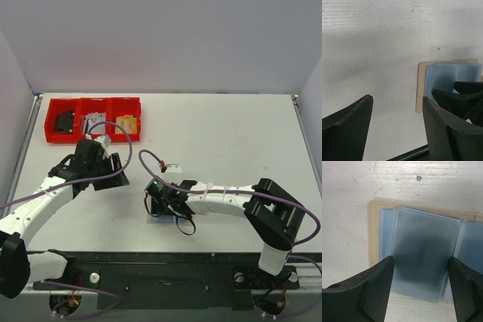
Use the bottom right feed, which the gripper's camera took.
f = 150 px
Input: What's the distance to the card holder at (372,233) from the camera position? Give it in cm. Just the number.
Output: 15.5
Input: Identify whether the card holder at (372,233) is left or right of the gripper in the image.
Output: left
